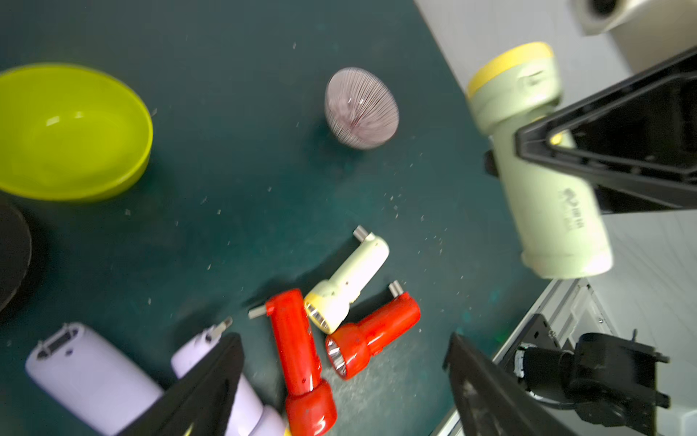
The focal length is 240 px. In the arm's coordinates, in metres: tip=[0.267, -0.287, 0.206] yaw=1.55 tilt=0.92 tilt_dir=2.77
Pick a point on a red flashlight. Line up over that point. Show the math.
Red flashlight: pixel (310, 409)
Going straight down, the gripper lands at: (271, 326)
Error right in the image ≈ 0.040 m
Error up in the image ≈ -0.065 m
Image right, in the arm's axes = (cos(yaw), sin(yaw)) = (cos(1.55), sin(1.55)) = (0.021, 1.000)
Image up, in the arm's axes = (-sin(yaw), cos(yaw)) = (-1.000, 0.021)
Move = error right × image right + error up × image up = 0.040 × (0.021, 1.000) + (-0.065) × (-1.000, 0.021) = (0.066, 0.039) m
Goal = tip + move = (0.267, -0.287) + (0.066, 0.039) = (0.333, -0.248) m
Length of the move = √(0.066² + 0.039²) = 0.077 m
Lined up before the move (within 0.02 m)? 0.077 ≥ 0.02, so no
